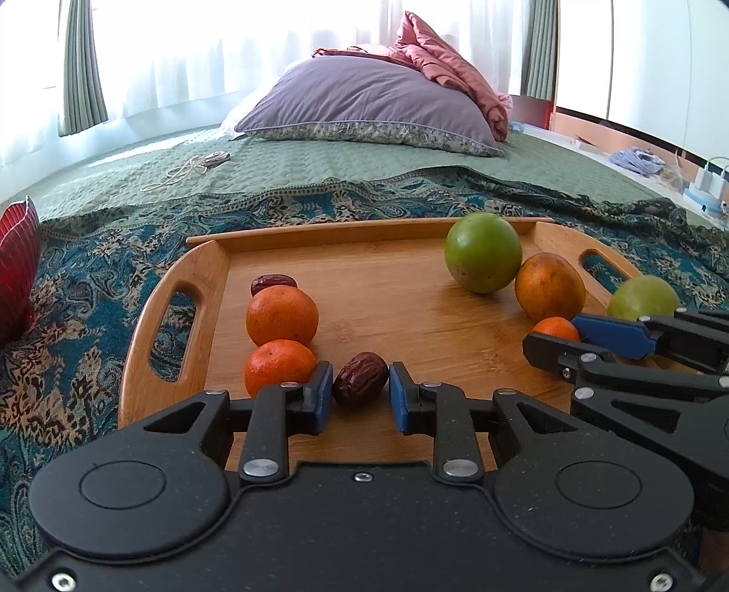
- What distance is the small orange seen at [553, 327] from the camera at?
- About 16.0 centimeters.
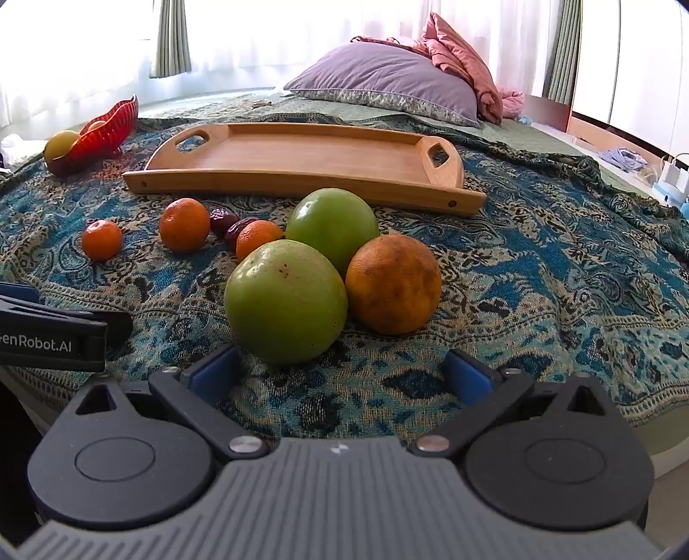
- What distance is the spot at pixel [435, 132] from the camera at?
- About 55.8 centimeters.
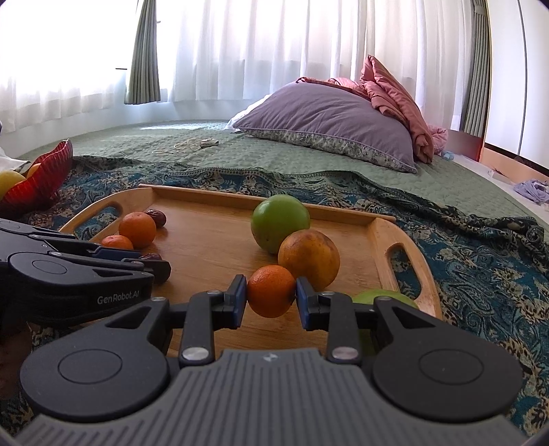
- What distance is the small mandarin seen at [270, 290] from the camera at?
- About 12.6 centimeters.
